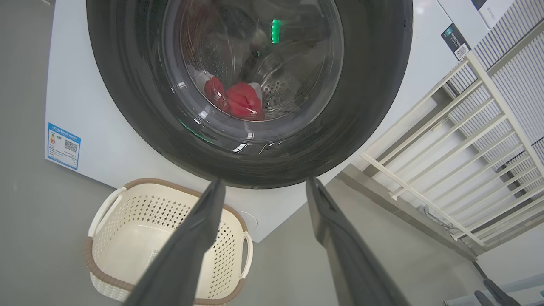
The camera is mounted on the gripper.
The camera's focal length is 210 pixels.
* **range to the drum @ (x=280, y=91):** 17.8 inches
* **the spot at pixel (x=493, y=191) or the spot at pixel (x=235, y=244) in front:** the spot at pixel (x=235, y=244)
* **nearer the camera, the spot at pixel (x=89, y=87) or the spot at pixel (x=452, y=245):** the spot at pixel (x=89, y=87)
* **estimated 3D distance, the spot at pixel (x=452, y=245) to the drum @ (x=280, y=91):** 80.1 inches
* **nearest to cam (the spot at pixel (x=233, y=207)|the spot at pixel (x=87, y=84)):** the spot at pixel (x=87, y=84)
